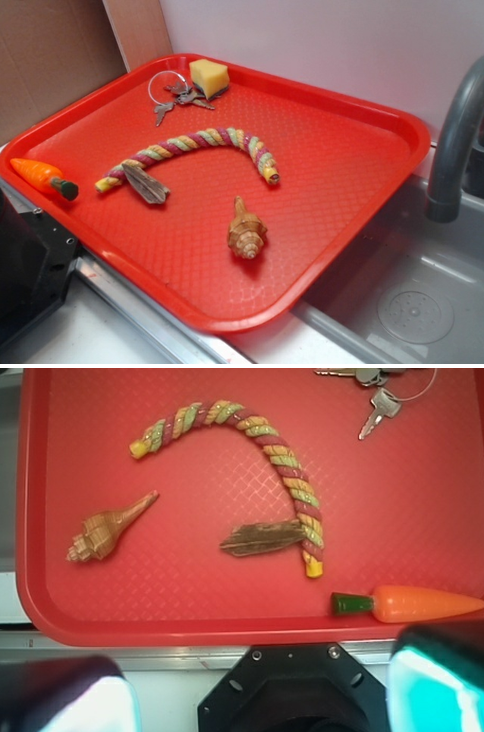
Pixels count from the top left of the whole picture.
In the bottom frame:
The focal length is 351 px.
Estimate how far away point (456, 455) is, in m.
0.295
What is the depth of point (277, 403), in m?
0.293
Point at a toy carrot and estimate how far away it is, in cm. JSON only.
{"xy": [411, 603], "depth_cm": 26.8}
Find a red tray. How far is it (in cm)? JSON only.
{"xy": [52, 602], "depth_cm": 27.6}
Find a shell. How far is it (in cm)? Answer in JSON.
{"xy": [107, 533], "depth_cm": 25.9}
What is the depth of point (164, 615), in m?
0.278
